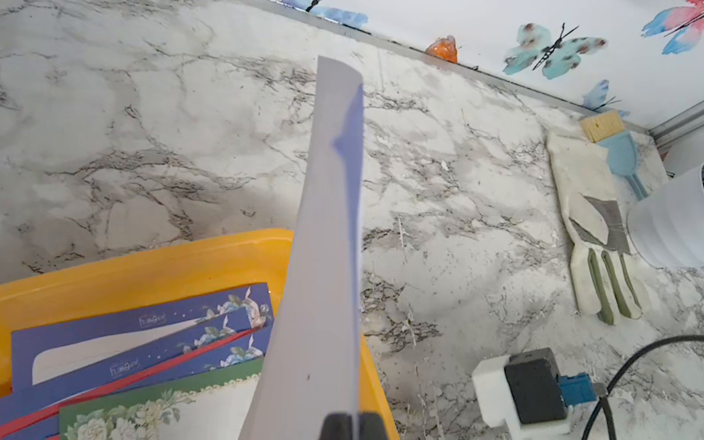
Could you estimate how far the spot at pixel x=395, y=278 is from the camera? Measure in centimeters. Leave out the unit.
44.7

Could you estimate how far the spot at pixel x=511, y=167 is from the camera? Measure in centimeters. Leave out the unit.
59.2

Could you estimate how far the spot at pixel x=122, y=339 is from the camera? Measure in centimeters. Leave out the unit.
30.4

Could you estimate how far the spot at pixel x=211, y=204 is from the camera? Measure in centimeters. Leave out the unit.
37.9

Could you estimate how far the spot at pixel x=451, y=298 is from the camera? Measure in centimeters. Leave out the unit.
47.2

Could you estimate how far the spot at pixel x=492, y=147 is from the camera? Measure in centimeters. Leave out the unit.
58.7

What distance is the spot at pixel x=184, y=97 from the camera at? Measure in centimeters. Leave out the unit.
39.7

